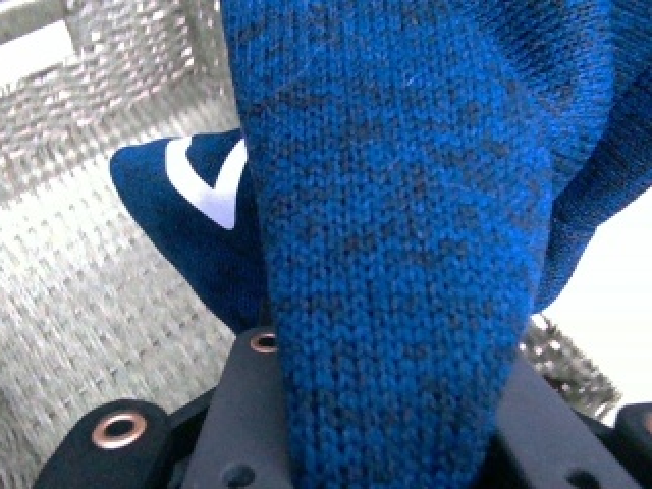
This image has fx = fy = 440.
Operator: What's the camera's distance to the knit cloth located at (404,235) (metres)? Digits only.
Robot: 0.062
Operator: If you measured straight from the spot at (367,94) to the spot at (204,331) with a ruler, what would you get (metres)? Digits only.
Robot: 0.269
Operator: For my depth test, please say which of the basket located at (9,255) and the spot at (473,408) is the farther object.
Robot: basket located at (9,255)
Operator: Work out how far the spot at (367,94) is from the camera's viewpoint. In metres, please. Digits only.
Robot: 0.066
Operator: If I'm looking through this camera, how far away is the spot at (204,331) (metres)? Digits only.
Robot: 0.305
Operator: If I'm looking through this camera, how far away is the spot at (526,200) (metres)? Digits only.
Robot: 0.067
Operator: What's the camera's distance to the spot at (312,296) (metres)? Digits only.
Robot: 0.062
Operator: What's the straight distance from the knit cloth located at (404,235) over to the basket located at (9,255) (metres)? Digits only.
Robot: 0.343
